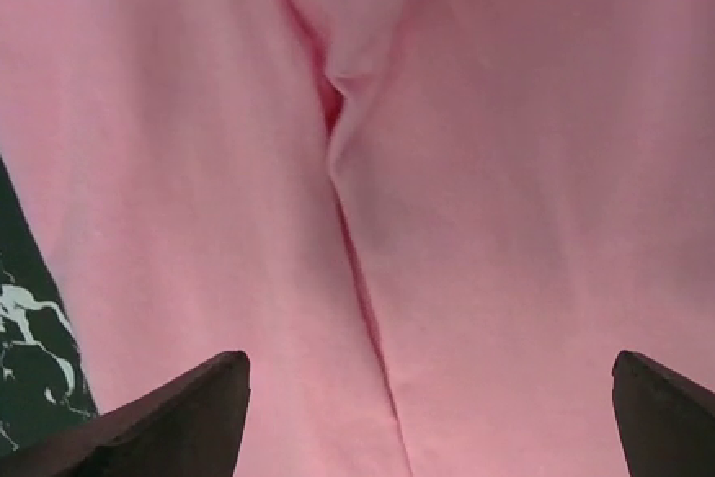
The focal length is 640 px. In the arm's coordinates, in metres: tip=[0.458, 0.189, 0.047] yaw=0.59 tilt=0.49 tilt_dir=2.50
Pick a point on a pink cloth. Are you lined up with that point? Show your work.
Pink cloth: at (598, 147)
Going straight down, the gripper lands at: (448, 315)
Offset right in the picture: about 0.037 m
Offset up in the picture: about 0.046 m
Picture right, in the arm's axes = (cos(yaw), sin(yaw)) = (cos(0.59), sin(0.59)) = (0.831, 0.556)
Picture up, in the arm's axes = (-sin(yaw), cos(yaw)) = (-0.556, 0.831)
Move = offset right * picture right + offset up * picture up = 0.037 * (0.831, 0.556) + 0.046 * (-0.556, 0.831) = (0.005, 0.059) m
New position = tip + move = (0.458, 0.189) + (0.005, 0.059) = (0.463, 0.248) m
Distance to move = sqrt(0.005^2 + 0.059^2) = 0.059 m
Lined up (within 0.02 m)? 0.059 >= 0.02, so no
